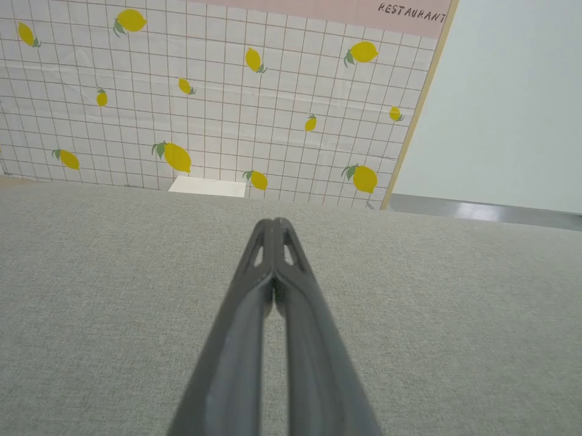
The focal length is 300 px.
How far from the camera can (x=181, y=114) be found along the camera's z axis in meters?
0.826

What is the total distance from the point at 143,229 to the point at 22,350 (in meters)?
0.163

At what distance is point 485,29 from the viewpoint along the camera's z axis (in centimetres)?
92.6

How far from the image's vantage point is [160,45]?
2.376 feet

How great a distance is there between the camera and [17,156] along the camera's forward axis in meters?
0.855

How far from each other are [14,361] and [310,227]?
0.310m

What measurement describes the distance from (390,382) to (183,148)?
84.1cm

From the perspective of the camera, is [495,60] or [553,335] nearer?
[553,335]

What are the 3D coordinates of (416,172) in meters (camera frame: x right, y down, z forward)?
(0.477, -0.178, 1.185)

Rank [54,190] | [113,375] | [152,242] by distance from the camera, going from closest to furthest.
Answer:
1. [113,375]
2. [152,242]
3. [54,190]

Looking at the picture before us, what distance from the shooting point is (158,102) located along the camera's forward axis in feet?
2.630

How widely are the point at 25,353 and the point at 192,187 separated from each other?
2.382 feet

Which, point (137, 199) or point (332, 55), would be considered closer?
point (137, 199)

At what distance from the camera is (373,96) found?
2.771 ft

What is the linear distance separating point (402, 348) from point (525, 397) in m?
0.094

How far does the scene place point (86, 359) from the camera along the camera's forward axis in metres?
0.197

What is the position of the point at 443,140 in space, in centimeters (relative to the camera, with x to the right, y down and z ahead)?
(55.0, -28.3, 112.0)

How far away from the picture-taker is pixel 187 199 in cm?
41.3

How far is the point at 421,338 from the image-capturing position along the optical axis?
0.265 meters

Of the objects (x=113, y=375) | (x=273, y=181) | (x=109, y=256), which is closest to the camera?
(x=113, y=375)

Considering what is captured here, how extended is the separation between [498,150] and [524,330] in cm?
108.9

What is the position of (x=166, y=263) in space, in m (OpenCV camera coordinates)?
(-0.125, 0.045, 0.289)
